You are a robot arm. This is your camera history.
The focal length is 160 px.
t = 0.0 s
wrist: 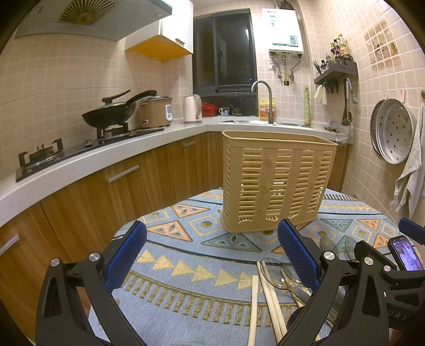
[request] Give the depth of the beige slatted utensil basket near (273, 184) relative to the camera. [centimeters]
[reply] about 21.6 cm
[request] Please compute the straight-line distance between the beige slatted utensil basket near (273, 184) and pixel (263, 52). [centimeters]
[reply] about 162.8 cm
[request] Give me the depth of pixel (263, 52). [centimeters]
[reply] about 120.9 cm
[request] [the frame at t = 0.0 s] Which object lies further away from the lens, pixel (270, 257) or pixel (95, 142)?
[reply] pixel (95, 142)
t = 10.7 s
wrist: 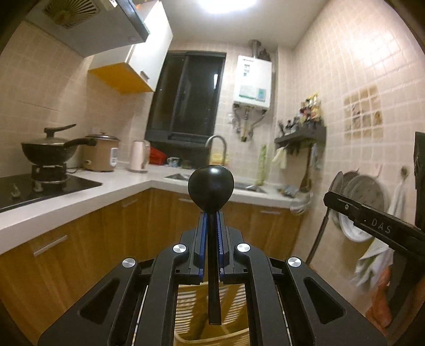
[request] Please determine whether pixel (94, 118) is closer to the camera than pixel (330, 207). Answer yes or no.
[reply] no
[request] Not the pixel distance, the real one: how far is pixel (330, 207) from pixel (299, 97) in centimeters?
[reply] about 140.4 cm
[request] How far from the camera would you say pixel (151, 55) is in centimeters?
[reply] about 93.3 cm
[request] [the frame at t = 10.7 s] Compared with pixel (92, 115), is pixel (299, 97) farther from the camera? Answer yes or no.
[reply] yes
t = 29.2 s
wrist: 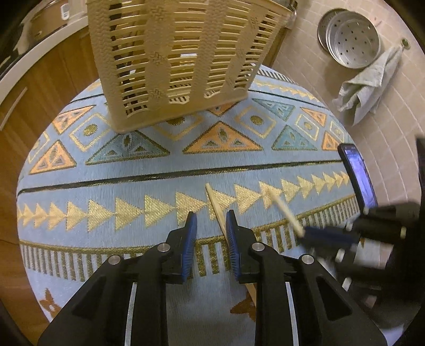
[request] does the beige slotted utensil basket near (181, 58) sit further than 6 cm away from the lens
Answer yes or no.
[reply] yes
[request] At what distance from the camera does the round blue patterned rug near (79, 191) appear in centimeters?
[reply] about 11.5 cm
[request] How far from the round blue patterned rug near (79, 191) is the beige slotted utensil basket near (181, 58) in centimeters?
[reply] about 14.9 cm
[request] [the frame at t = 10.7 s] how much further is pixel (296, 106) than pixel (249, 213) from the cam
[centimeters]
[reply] about 26.2 cm
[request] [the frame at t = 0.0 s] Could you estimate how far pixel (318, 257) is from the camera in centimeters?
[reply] about 6.0 cm
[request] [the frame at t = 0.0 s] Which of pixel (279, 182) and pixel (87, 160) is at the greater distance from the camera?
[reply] pixel (87, 160)
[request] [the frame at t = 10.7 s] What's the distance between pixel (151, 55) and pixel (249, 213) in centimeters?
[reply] about 134.8 cm
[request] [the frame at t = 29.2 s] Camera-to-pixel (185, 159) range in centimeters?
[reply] about 15.2 cm
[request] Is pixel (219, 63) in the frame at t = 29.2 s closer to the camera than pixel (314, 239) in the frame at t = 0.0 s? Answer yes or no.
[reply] yes
